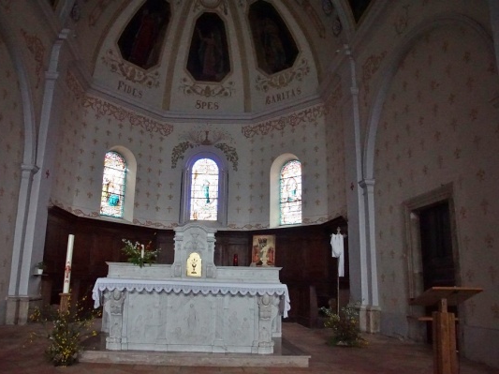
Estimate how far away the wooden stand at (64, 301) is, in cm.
877.3
